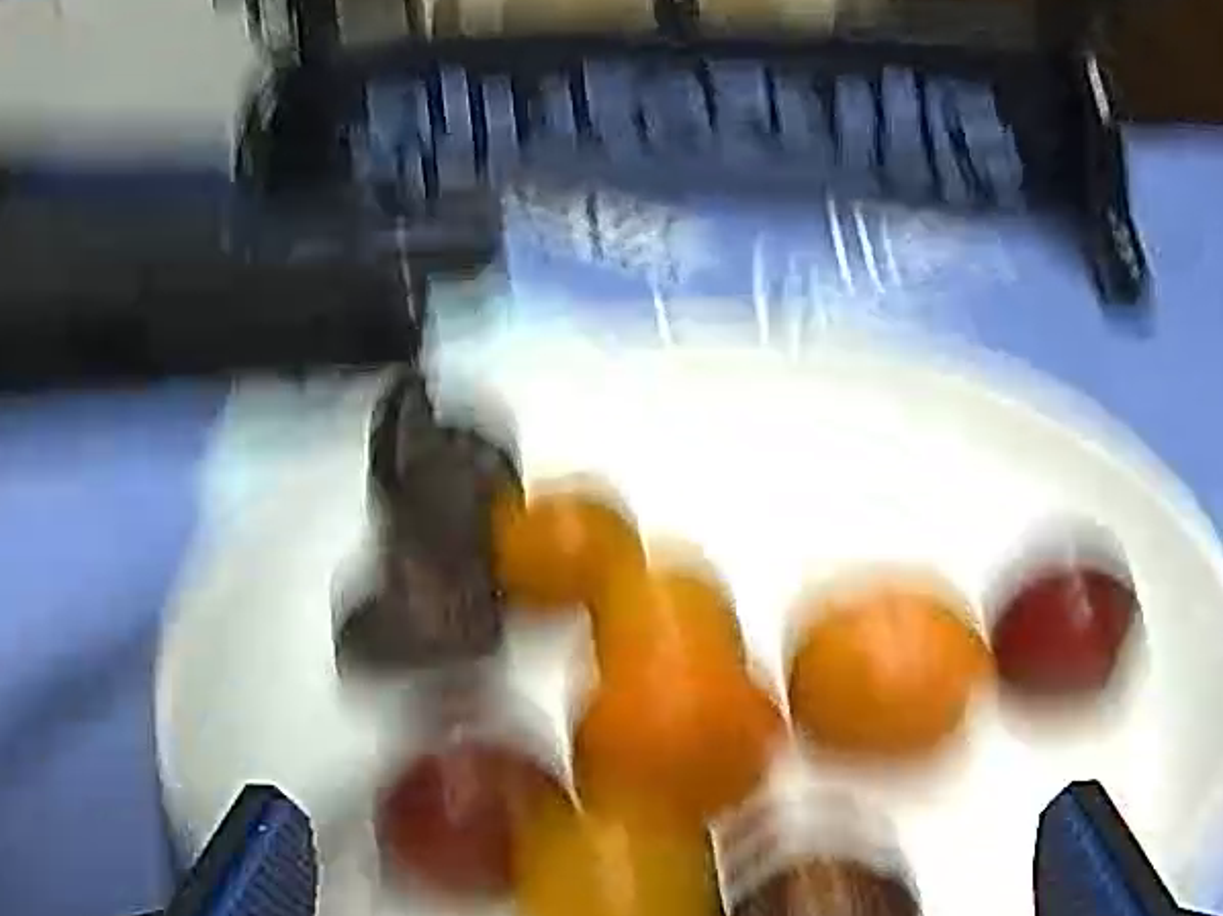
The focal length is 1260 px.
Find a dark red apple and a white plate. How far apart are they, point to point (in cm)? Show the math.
Dark red apple: at (1062, 622), depth ≈ 27.2 cm
White plate: at (825, 456), depth ≈ 37.1 cm
Gap across the image ≈ 5.7 cm
Depth gap = 37.1 − 27.2 = 9.9 cm
Distance = √(gap across the image² + depth gap²) = √(5.7² + 9.9²) = 11.4 cm
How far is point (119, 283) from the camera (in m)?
0.136
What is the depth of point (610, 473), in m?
0.371
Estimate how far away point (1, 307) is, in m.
0.126
